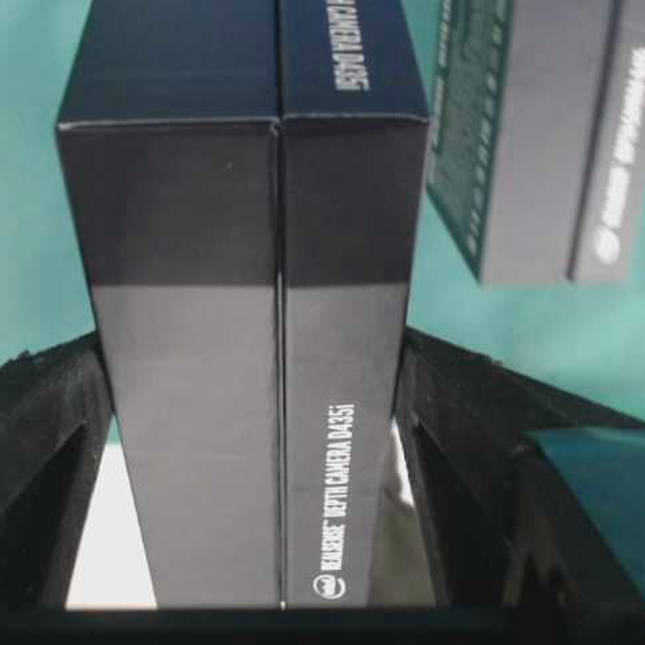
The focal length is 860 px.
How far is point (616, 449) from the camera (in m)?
0.10
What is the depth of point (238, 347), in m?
0.14
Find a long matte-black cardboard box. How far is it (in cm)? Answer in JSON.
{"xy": [355, 113], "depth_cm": 11.5}
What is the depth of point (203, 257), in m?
0.13
